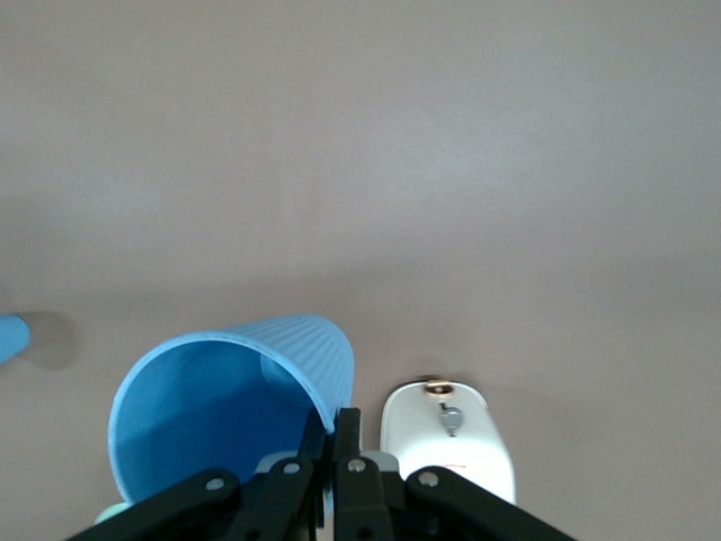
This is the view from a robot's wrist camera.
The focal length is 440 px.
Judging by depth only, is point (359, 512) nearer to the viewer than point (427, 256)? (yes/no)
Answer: Yes.
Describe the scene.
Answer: A blue cup with ribbed sides sits at the tips of a black gripper, its open end facing the camera. To its right is a glossy white object with a small metal piece on it, and a rounded blue end pokes in at the left edge. The background is a plain greyish-beige surface.
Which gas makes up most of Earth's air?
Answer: Nitrogen
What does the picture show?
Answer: A black gripper is next to a ribbed blue cup and a shiny white object on a plain greyish surface.
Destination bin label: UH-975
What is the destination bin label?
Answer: UH-975
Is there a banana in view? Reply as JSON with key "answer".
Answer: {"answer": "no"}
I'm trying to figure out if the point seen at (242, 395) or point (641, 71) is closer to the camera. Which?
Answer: The closer one is the point seen at (242, 395).
